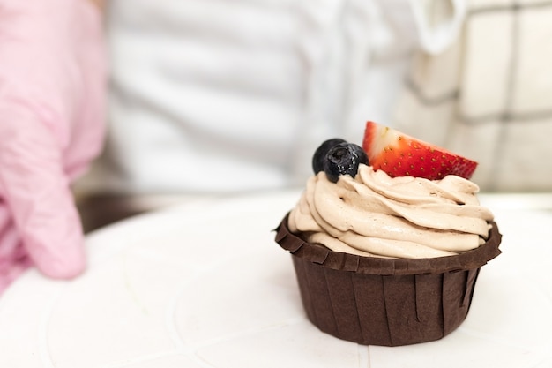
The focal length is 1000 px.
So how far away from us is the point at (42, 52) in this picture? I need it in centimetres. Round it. 38 centimetres.
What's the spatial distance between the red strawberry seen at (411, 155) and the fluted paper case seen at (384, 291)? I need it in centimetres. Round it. 4 centimetres.
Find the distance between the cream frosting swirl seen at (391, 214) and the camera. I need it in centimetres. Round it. 31 centimetres.
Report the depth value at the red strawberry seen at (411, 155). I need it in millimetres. 314 millimetres.
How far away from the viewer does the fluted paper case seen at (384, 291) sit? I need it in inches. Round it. 12 inches.
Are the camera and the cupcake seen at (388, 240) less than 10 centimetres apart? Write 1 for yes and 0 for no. 0
